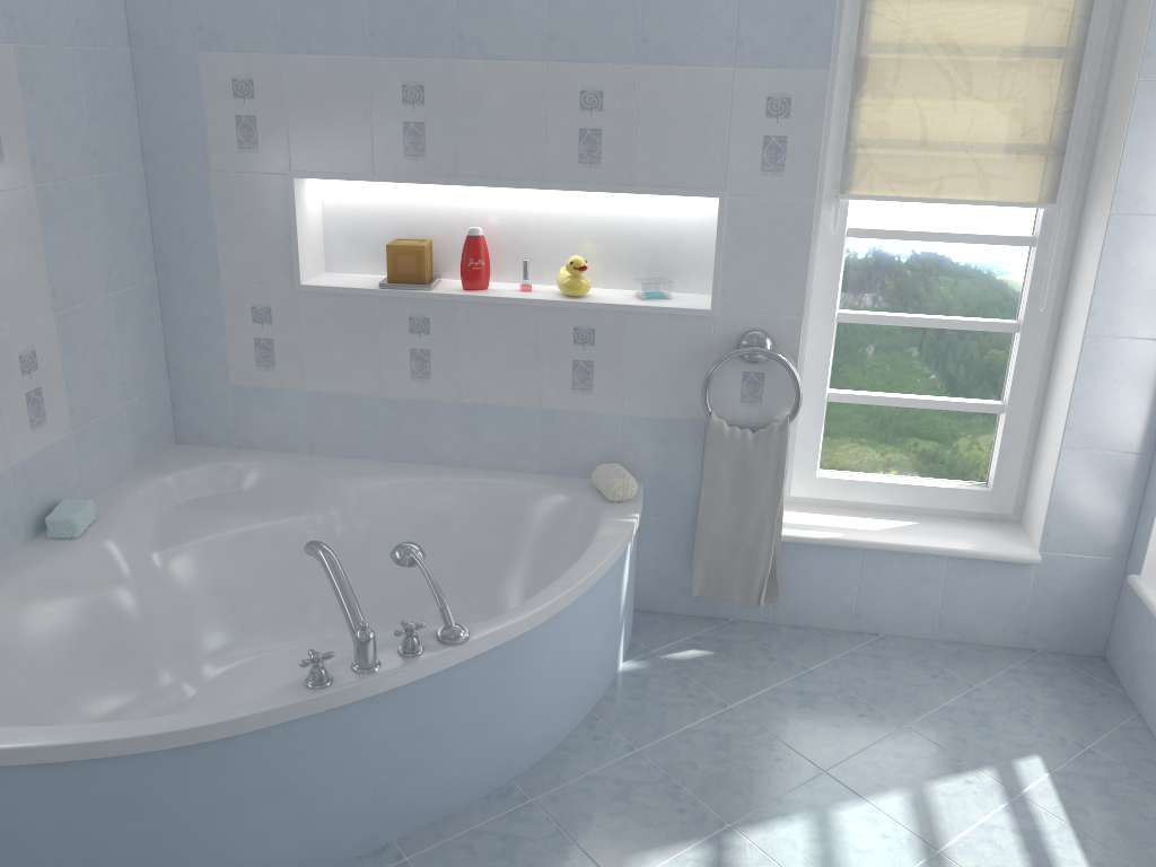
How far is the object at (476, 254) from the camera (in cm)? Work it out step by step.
Edge pixels: (475, 227), (474, 290)
Real size: about 19.1 cm
Size in pixels = sqrt((475 - 474)^2 + (290 - 227)^2) = 63 px
Focal length: about 1000 px
Distance from the camera = focal length * real size / size in pixels = 1000 * 19.1 / 63 = 303.2 cm
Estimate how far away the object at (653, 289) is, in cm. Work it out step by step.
Edge pixels: (637, 289), (671, 289)
Real size: about 10.4 cm
Size in pixels = 671 - 637 = 34 px
Distance from the camera = focal length * real size / size in pixels = 1000 * 10.4 / 34 = 305.9 cm
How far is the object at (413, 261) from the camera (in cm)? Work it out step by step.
Edge pixels: (381, 280), (437, 280)
Real size: about 17.2 cm
Size in pixels = 437 - 381 = 56 px
Distance from the camera = focal length * real size / size in pixels = 1000 * 17.2 / 56 = 307.1 cm
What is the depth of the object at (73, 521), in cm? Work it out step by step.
Edge pixels: (45, 519), (95, 519)
Real size: about 13.5 cm
Size in pixels = 95 - 45 = 50 px
Distance from the camera = focal length * real size / size in pixels = 1000 * 13.5 / 50 = 270.0 cm
